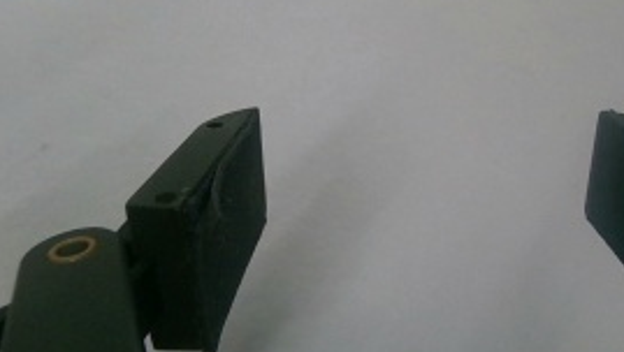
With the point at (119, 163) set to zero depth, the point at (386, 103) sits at 1.1 in.
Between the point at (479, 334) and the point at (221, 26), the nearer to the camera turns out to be the point at (479, 334).
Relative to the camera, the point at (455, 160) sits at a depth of 6.9 in.
